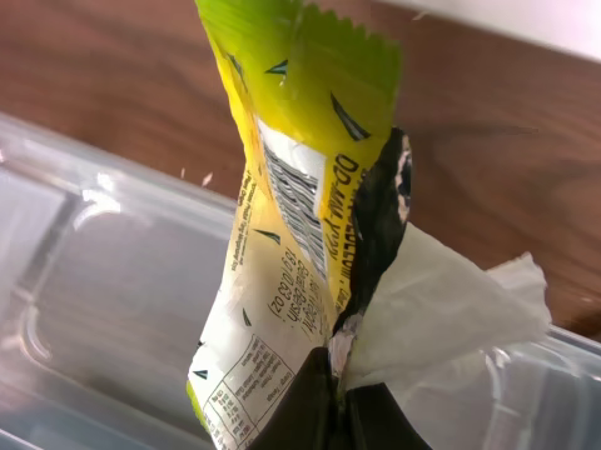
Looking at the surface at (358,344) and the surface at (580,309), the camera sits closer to the surface at (358,344).
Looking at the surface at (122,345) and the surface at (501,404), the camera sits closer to the surface at (501,404).
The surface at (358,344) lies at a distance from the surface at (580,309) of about 232 mm.
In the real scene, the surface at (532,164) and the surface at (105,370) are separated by 305 mm, point to point.
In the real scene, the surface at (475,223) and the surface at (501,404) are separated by 110 mm, point to point.
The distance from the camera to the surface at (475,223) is 256 mm.
